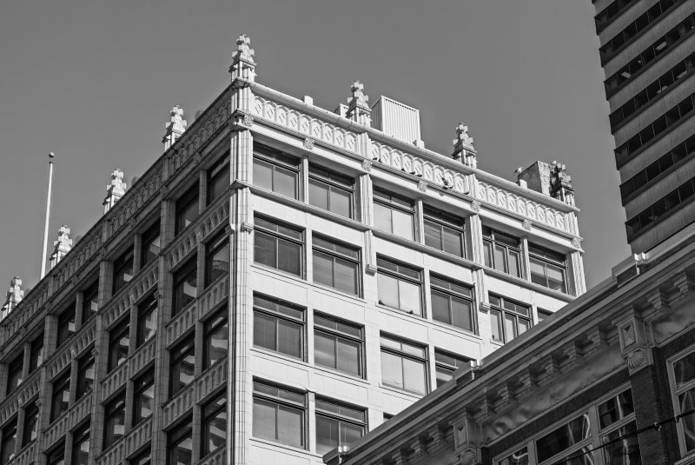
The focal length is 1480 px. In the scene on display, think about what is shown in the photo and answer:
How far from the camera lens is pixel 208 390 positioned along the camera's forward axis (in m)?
56.4

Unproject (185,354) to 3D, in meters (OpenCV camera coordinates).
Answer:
(-6.48, 4.86, 59.31)

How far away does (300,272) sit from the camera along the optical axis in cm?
5888

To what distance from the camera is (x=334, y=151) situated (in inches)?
2457

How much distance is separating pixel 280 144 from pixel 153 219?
25.4 feet

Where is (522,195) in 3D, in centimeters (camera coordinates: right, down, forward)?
(818, -174, 6931)

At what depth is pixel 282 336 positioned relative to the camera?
57.0 metres

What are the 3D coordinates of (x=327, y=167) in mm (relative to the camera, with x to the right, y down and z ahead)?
(-820, -2733, 62250)

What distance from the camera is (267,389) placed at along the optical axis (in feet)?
181

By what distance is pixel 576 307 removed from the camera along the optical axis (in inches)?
1490

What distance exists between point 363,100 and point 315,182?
606 centimetres

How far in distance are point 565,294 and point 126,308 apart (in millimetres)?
20024

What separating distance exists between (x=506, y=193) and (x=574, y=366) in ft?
104

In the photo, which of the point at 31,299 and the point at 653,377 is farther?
the point at 31,299

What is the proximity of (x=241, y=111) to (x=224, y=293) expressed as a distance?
781cm

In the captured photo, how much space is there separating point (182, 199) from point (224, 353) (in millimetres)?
9794

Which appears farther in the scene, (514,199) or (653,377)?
(514,199)

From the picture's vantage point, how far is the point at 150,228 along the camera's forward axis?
65438 millimetres

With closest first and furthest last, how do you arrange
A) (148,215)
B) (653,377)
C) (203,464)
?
(653,377) → (203,464) → (148,215)

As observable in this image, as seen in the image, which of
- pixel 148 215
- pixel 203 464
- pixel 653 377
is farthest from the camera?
pixel 148 215

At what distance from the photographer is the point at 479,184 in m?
67.8

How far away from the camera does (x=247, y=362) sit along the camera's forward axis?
2167 inches

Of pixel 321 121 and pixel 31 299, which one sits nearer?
pixel 321 121
